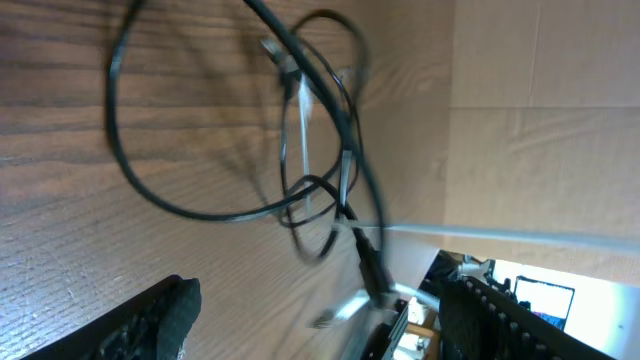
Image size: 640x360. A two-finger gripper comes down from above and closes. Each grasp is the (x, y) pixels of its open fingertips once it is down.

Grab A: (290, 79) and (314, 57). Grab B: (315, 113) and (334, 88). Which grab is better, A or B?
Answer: B

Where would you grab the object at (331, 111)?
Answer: [[321, 120], [336, 96]]

